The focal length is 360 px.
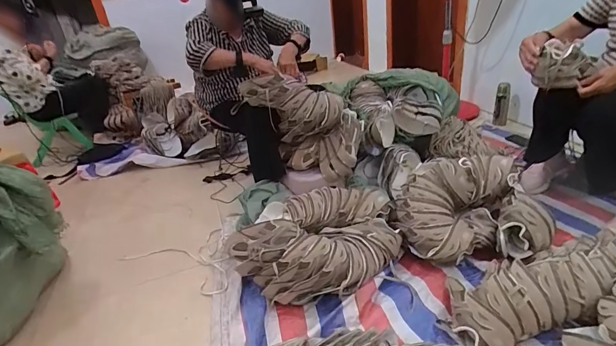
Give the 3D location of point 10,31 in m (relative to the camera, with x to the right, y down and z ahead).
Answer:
(-1.696, -0.806, 2.028)

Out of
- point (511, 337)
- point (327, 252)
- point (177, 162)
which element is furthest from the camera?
point (177, 162)

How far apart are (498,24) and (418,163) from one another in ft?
3.51

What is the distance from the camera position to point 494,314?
791mm

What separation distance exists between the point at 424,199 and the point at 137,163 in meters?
1.75

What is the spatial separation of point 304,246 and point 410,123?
829 millimetres

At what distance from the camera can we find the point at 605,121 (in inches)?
44.46

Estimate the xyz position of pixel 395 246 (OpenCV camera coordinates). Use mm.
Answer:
(268, 225, 1091)

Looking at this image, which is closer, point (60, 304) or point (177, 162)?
point (60, 304)

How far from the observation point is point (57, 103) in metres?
2.17

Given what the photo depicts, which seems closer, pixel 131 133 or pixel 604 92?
pixel 604 92

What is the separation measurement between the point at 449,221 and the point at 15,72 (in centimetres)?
244.6

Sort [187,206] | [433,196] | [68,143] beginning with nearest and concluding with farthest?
[433,196]
[187,206]
[68,143]

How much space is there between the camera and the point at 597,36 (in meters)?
1.27

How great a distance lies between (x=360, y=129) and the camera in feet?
4.44

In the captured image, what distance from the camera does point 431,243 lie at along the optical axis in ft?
3.45

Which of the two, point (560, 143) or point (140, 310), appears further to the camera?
point (560, 143)

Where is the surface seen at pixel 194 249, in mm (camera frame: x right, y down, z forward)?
(-428, 290, 1345)

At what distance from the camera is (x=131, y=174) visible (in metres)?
1.97

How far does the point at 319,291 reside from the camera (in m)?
1.01

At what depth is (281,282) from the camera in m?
1.02

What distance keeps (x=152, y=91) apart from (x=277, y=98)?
1616mm

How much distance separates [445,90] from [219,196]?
1.24m
